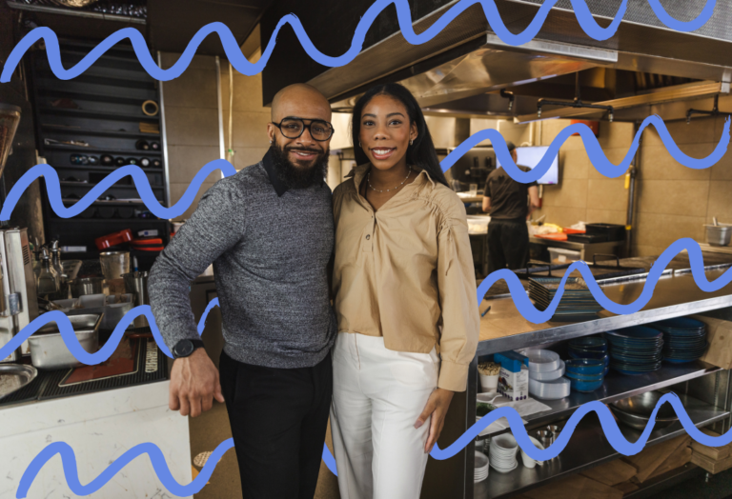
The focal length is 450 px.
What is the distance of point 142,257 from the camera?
178 inches

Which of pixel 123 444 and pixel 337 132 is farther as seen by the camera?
pixel 337 132

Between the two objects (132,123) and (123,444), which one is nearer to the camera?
(123,444)

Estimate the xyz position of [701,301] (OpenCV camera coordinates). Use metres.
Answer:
(1.70, 0.26, 2.30)

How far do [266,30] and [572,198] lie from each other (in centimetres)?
403

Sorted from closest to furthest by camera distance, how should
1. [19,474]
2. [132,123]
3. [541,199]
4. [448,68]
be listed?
[19,474], [448,68], [132,123], [541,199]

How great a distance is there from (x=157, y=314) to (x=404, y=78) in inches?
60.9

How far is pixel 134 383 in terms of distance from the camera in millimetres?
1391

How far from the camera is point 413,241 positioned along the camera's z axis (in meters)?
1.39

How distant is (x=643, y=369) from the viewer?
2.35 m

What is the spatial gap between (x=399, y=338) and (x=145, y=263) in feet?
13.0

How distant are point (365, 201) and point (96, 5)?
3723mm

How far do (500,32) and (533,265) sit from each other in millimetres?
1697

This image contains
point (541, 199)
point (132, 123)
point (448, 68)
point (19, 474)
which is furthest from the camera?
point (541, 199)

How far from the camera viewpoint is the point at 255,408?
133 centimetres

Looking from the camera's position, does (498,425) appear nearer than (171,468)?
No

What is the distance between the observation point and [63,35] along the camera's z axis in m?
4.34

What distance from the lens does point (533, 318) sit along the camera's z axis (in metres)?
1.97

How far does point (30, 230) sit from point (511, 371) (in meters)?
2.92

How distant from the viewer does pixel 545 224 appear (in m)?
5.46

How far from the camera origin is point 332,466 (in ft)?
6.34

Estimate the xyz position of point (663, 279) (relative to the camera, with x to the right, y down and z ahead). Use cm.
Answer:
(185, 19, 282)

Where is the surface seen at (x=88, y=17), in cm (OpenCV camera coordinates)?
(-234, -195, 381)
